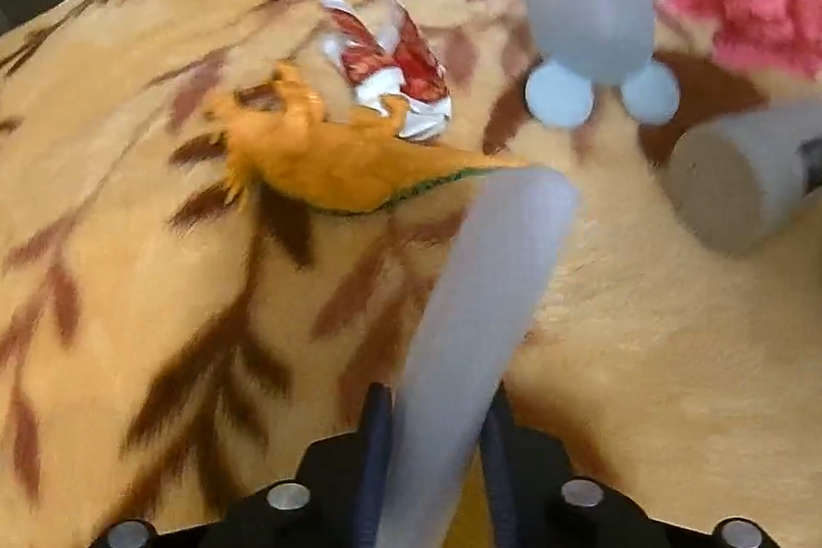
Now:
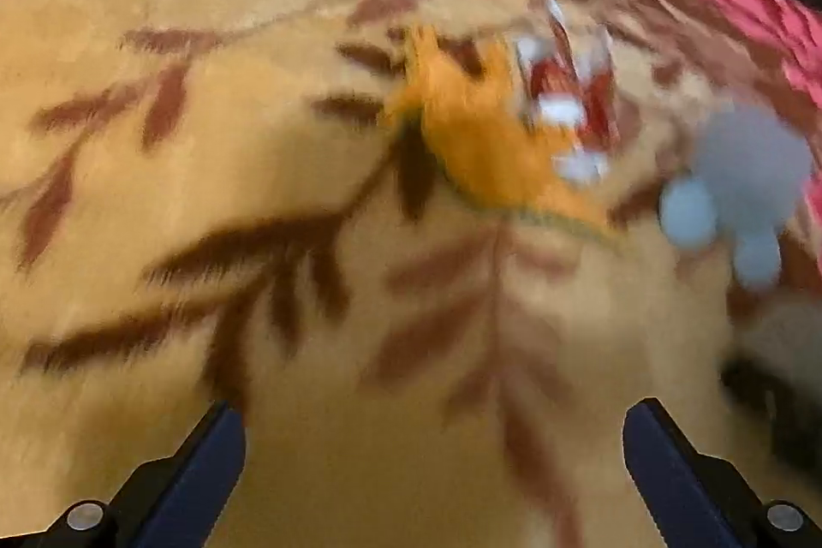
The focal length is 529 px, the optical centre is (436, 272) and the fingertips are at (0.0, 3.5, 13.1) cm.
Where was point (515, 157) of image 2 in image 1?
[354, 156]
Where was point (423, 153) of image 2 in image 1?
[285, 202]
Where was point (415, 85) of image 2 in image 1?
[239, 150]
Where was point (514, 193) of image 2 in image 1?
[376, 187]
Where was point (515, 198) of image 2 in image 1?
[381, 189]
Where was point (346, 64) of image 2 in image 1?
[183, 169]
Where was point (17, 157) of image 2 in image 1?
out of view
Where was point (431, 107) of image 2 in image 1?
[261, 160]
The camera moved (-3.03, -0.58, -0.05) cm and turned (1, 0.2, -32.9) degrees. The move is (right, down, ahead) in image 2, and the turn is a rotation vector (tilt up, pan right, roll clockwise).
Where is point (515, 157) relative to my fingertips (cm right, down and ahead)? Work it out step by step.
Match in image 1: (354, 156)
Lens distortion: small
With the camera's turn undone = (354, 156) rotated by (-1, -0.2, 32.9) degrees = (426, 139)
Shift in x = 426 - 515 = -89 px
Pixels from centre = 426 - 436 = -10 px
Depth = (focal length * move right - pixels from centre * move ahead) / shift = (529 * (-3.03) - (-10) * (-0.05)) / (-89) = (-1602.87 - 0.5) / (-89) = -1603.37 / (-89) = 18.0 cm
Right of the camera = (x - centre x) * depth / focal length = (515 - 436) * 18.0 / 529 = 2.7 cm
Down from the camera = (y - centre y) * depth / focal length = (157 - 272) * 18.0 / 529 = -3.9 cm
Offset = (right, down, depth) - fingertips = (2.7, -3.9, 18.0) - (0.0, 3.5, 13.1) = (2.7, -7.4, 4.9) cm
Between the fingers? no
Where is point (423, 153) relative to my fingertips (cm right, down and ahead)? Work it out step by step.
Match in image 1: (285, 202)
Lens distortion: small
With the camera's turn undone = (285, 202) rotated by (-1, -0.2, 32.9) degrees = (343, 140)
Shift in x = 343 - 423 = -80 px
Pixels from centre = 343 - 436 = -93 px
Depth = (focal length * move right - pixels from centre * move ahead) / shift = (529 * (-3.03) - (-93) * (-0.05)) / (-80) = (-1602.87 - 4.65) / (-80) = -1607.52 / (-80) = 20.1 cm
Right of the camera = (x - centre x) * depth / focal length = (423 - 436) * 20.1 / 529 = -0.5 cm
Down from the camera = (y - centre y) * depth / focal length = (153 - 272) * 20.1 / 529 = -4.5 cm
Offset = (right, down, depth) - fingertips = (-0.5, -4.5, 20.1) - (0.0, 3.5, 13.1) = (-0.5, -8.0, 7.0) cm
Between the fingers? no
